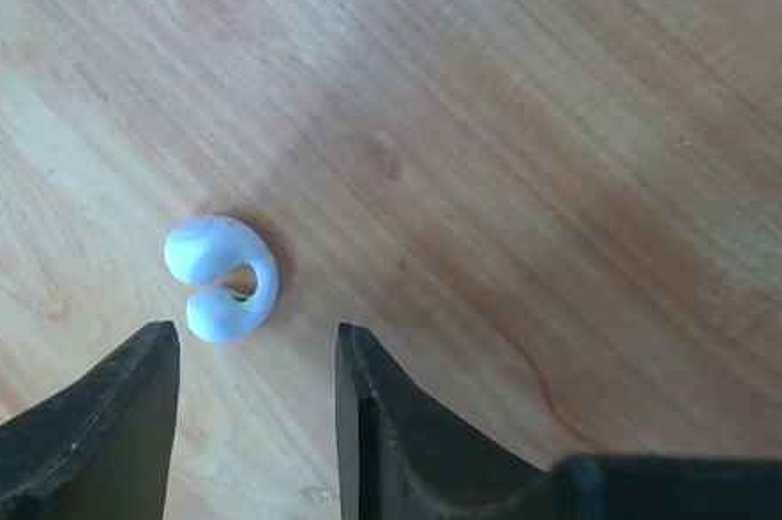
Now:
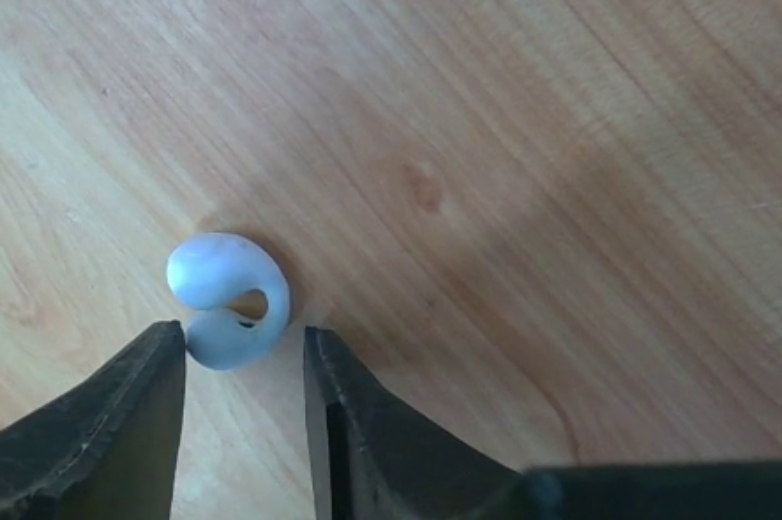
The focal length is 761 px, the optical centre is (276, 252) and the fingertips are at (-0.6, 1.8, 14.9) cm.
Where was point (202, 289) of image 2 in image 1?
[196, 267]
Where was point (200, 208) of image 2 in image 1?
[194, 196]
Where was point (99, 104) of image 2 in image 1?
[103, 109]
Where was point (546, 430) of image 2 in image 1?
[519, 380]
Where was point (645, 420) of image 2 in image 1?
[608, 363]
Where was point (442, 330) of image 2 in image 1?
[413, 290]
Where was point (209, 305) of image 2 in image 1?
[204, 283]
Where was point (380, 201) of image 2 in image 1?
[347, 173]
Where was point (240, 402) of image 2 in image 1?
[243, 376]
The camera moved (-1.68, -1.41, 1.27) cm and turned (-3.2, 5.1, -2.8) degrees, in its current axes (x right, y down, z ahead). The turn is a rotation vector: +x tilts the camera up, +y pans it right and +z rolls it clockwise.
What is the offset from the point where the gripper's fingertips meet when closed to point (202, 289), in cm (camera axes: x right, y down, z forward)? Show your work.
Same point in image 1: (196, 267)
Lens distortion: small
With the camera's turn undone = (196, 267) rotated by (3.2, -5.1, 2.8) degrees = (127, 219)
Parallax in x = 127 - 202 = -75 px
Pixels from centre = 127 - 276 = -149 px
Depth = (focal length * move right - pixels from centre * move ahead) / parallax = (761 * (-1.68) - (-149) * 1.27) / (-75) = (-1278.48 - (-189.23)) / (-75) = -1089.25 / (-75) = 14.5 cm
Right of the camera = (x - centre x) * depth / focal length = (202 - 276) * 14.5 / 761 = -1.4 cm
Down from the camera = (y - centre y) * depth / focal length = (289 - 252) * 14.5 / 761 = 0.7 cm
From the fingertips = (right, down, depth) - fingertips = (-1.4, 0.7, 14.5) - (-0.6, 1.8, 14.9) = (-0.8, -1.1, -0.4) cm
Between the fingers? maybe
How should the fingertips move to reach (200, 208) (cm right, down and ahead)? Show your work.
Same point in image 1: (194, 196)
Lens distortion: small
With the camera's turn undone = (194, 196) rotated by (3.2, -5.1, 2.8) degrees = (128, 146)
Parallax in x = 128 - 200 = -72 px
Pixels from centre = 128 - 276 = -148 px
Depth = (focal length * move right - pixels from centre * move ahead) / parallax = (761 * (-1.68) - (-148) * 1.27) / (-72) = (-1278.48 - (-187.96)) / (-72) = -1090.52 / (-72) = 15.1 cm
Right of the camera = (x - centre x) * depth / focal length = (200 - 276) * 15.1 / 761 = -1.5 cm
Down from the camera = (y - centre y) * depth / focal length = (208 - 252) * 15.1 / 761 = -0.9 cm
From the fingertips = (right, down, depth) - fingertips = (-1.5, -0.9, 15.1) - (-0.6, 1.8, 14.9) = (-0.9, -2.7, 0.2) cm
Between the fingers? no
